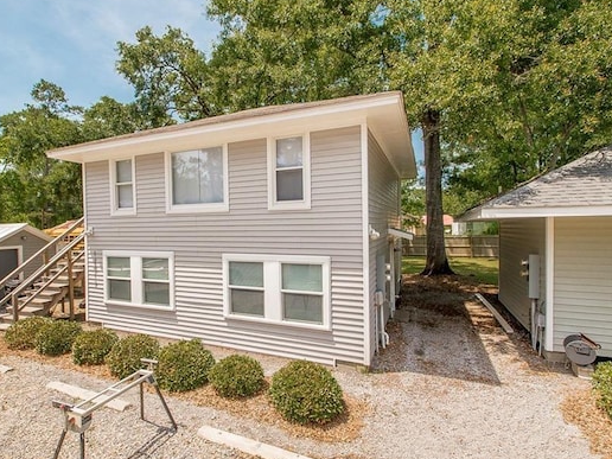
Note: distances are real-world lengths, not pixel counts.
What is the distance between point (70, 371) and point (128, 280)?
2.59 metres

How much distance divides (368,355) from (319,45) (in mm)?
14333

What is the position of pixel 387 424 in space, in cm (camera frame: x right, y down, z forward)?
(110, 265, 458)

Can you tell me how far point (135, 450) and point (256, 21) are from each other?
1878 cm

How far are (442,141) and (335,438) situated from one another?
1911 centimetres

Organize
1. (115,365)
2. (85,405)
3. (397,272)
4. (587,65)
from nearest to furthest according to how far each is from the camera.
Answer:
(85,405), (115,365), (587,65), (397,272)

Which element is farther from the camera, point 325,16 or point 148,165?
point 325,16

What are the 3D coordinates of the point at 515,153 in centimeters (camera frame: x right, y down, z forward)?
(1017, -369, 1686)

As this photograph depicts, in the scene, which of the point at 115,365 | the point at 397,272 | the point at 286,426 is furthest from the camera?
the point at 397,272

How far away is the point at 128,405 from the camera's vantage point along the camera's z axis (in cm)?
494

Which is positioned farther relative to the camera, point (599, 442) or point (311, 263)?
point (311, 263)

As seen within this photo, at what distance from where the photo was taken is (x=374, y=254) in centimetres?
690

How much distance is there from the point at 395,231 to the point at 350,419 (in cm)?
485

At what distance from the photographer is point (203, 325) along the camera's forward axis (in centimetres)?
747

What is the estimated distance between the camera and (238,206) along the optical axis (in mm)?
7000

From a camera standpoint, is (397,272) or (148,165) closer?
(148,165)

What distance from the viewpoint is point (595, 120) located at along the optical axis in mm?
7161

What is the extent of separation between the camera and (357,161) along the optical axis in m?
6.04

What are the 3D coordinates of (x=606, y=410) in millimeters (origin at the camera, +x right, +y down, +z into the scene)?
(4058, 2459, 4675)

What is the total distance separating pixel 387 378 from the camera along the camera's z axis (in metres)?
5.92

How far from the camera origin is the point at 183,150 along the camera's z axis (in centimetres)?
761

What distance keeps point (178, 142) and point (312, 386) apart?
5.80m

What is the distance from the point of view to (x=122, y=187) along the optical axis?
849cm
